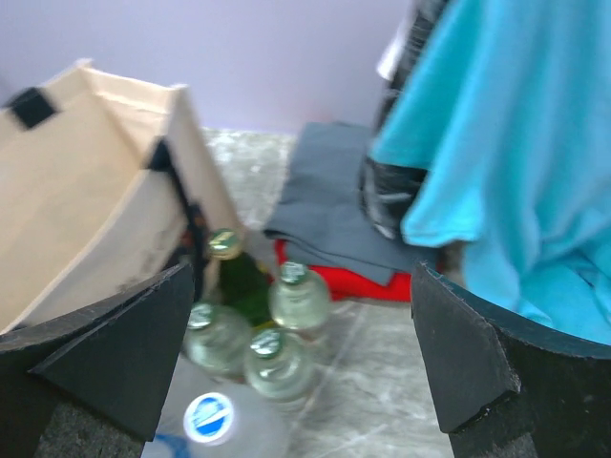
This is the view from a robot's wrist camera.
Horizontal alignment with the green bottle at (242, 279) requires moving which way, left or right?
Left for the green bottle at (242, 279).
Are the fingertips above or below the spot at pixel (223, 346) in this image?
In the image, the fingertips are above the spot at pixel (223, 346).
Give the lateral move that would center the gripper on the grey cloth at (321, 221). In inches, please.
Should be 0.6 inches right.
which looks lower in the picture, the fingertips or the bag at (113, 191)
In the picture, the fingertips appear lower than the bag at (113, 191).
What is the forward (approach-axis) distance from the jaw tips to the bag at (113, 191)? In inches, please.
Estimated 10.3 inches.
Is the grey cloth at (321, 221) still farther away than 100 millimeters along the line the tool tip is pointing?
Yes.
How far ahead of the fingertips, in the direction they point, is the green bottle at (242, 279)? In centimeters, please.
Roughly 12.5 centimeters ahead of the tips.
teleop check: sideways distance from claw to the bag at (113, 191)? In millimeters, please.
For the bag at (113, 191): 257 millimeters left.
